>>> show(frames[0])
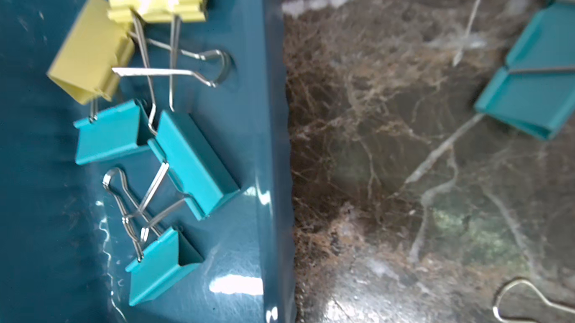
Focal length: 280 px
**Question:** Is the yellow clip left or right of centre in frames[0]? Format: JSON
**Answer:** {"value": "left"}

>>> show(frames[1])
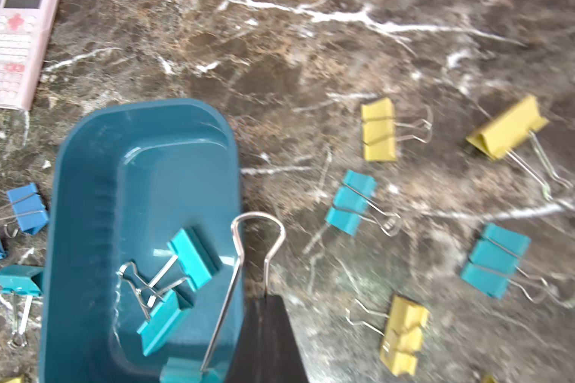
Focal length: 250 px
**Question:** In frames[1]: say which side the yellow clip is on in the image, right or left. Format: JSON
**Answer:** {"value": "right"}

